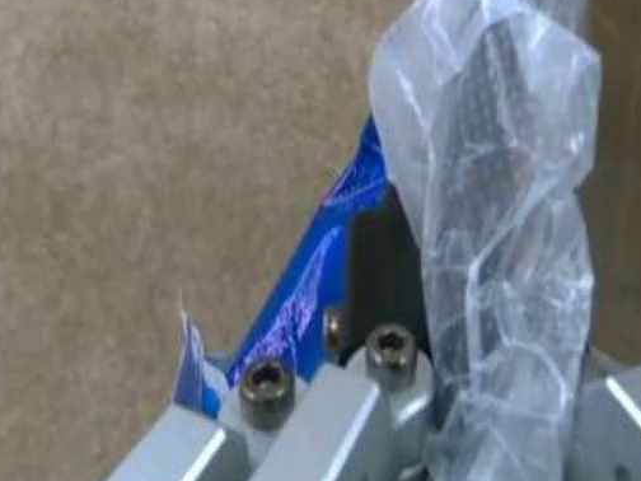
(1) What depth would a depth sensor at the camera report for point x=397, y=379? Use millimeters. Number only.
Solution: 97
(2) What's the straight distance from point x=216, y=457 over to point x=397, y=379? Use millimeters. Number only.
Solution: 29
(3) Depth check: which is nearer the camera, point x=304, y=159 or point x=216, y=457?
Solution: point x=216, y=457
